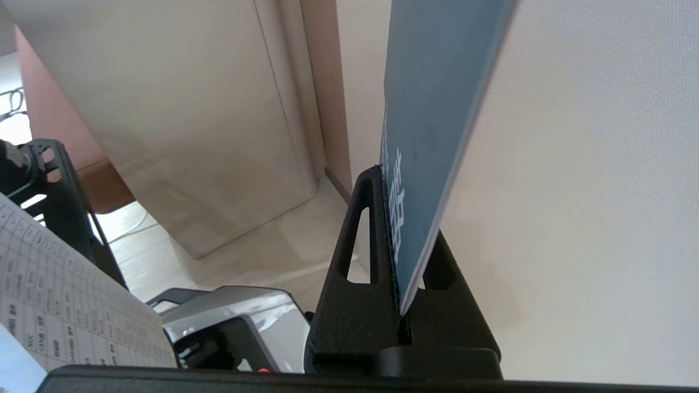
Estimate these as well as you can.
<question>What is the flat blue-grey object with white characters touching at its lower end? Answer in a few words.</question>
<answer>The black gripper fingers</answer>
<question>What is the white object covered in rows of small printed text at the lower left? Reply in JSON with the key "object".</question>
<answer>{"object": "printed paper"}</answer>
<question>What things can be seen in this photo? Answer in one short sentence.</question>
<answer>There is a black gripper, a flat blue-grey item with white characters, a white sheet with printed text, a white and black device, and pale panels above a light floor.</answer>
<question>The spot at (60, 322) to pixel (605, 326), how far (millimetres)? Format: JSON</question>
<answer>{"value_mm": 480}</answer>
